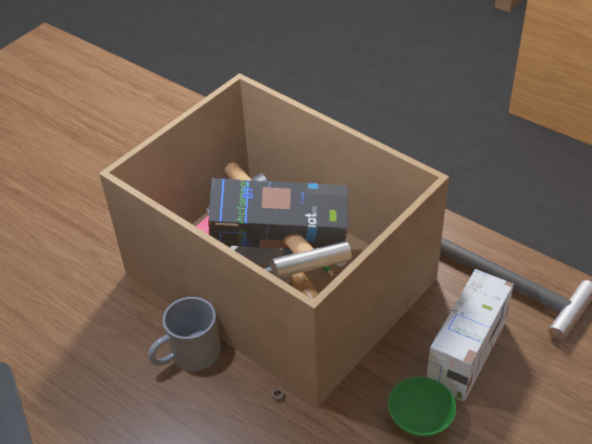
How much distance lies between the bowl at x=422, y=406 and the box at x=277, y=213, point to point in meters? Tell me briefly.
The distance is about 0.34 meters.
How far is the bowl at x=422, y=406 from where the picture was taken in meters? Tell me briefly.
Roughly 1.24 meters.
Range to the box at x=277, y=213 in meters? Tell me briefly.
I'd say 1.24 meters.
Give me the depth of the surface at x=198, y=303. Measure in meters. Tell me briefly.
About 1.30 meters from the camera.
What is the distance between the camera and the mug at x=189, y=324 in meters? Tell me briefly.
Roughly 1.33 meters from the viewpoint.
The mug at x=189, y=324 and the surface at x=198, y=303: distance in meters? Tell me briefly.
They're about 0.05 meters apart.
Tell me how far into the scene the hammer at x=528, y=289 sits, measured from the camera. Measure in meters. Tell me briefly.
Somewhere near 1.35 meters.
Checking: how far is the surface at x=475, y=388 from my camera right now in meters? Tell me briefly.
About 1.26 meters from the camera.
